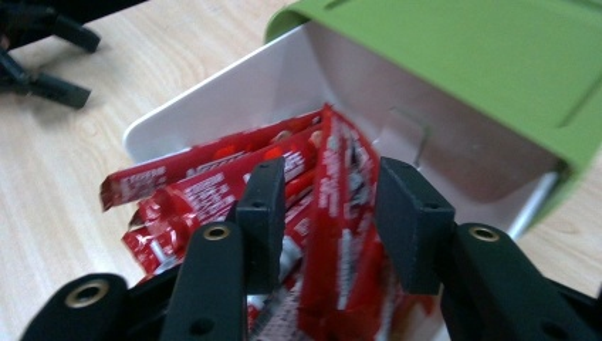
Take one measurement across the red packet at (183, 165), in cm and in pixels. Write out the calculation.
Real span ≈ 12.9 cm
Edges: (102, 193), (319, 121)
Span in pixels = sqrt((319 - 102)^2 + (193 - 121)^2) = 229 px
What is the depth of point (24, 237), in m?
0.22
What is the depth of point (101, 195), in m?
0.13
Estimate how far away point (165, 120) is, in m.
0.14
